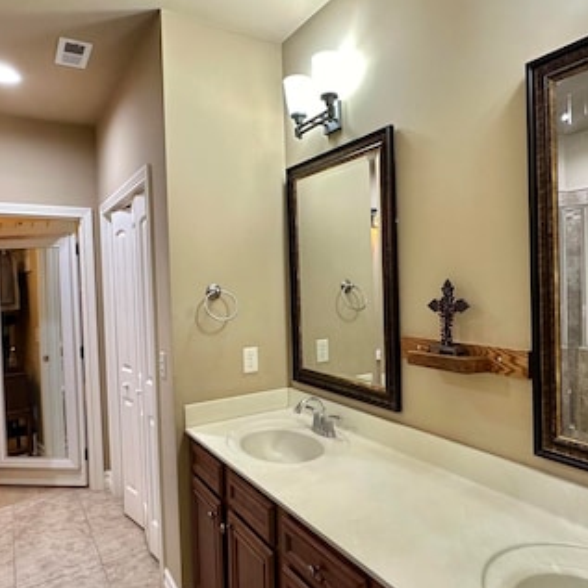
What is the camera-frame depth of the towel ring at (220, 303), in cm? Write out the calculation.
Opposite edges: (219, 284), (219, 323)
Real span parallel to the image plane ≈ 18.1 cm
Span in the image = 323 - 284 = 39 px
Focal length ≈ 490 px
Distance = focal length · real span / span in the image = 490 · 18.1 / 39 = 227.4 cm
